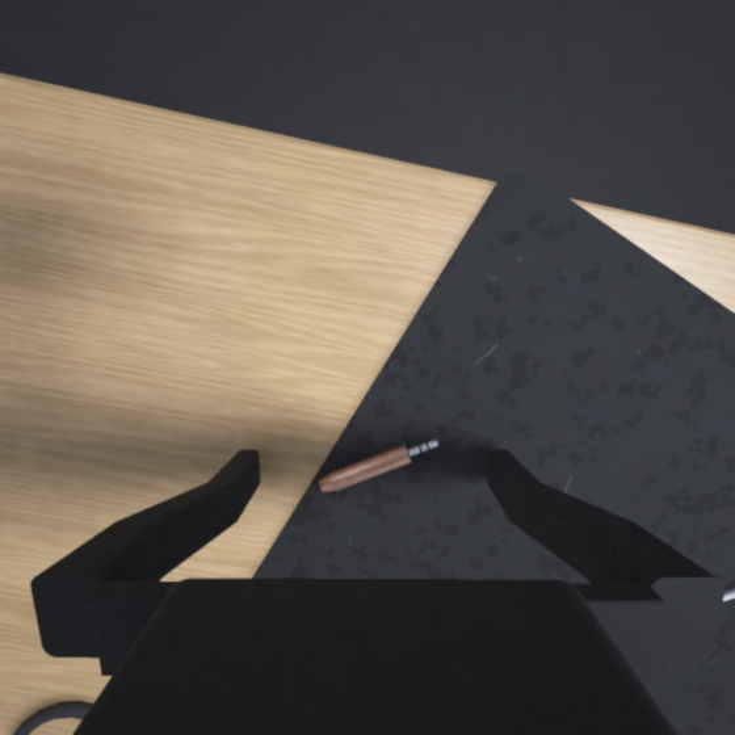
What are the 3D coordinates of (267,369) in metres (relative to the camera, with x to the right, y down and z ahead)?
(-0.044, 0.001, 0.169)

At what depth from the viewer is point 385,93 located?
920 mm

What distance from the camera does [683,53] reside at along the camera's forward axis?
0.908 metres

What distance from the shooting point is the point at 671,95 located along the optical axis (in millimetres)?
927

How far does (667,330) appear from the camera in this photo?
166 mm

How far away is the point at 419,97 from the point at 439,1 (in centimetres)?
19.8

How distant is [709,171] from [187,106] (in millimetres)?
1288

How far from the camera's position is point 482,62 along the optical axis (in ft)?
2.980

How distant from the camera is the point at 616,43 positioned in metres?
0.903

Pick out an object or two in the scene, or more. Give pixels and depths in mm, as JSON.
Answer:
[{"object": "plug", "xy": [373, 466], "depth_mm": 169}]

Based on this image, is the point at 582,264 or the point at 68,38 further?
the point at 68,38

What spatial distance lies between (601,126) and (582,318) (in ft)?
3.516

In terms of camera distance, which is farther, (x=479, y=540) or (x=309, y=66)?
(x=309, y=66)

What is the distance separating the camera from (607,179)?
0.966 meters

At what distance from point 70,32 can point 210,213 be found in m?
1.190

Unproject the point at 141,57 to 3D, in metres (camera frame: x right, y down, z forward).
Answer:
(-0.525, -0.720, 0.899)

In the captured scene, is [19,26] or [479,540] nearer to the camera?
[479,540]

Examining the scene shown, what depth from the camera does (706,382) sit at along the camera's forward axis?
17.1 cm
